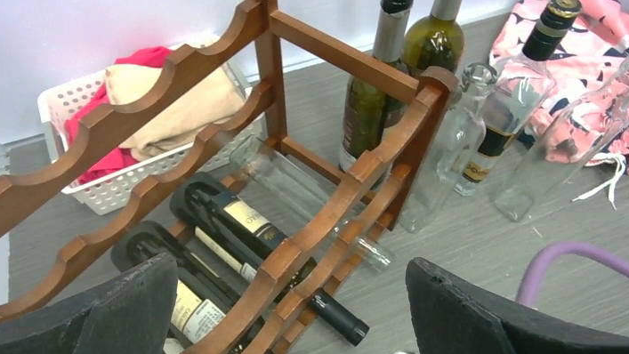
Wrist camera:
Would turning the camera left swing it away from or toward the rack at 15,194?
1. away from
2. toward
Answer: 2.
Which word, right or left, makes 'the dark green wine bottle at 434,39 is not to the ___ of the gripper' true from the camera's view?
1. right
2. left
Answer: 2.
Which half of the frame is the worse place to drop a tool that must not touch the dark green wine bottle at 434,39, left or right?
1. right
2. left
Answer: 1.
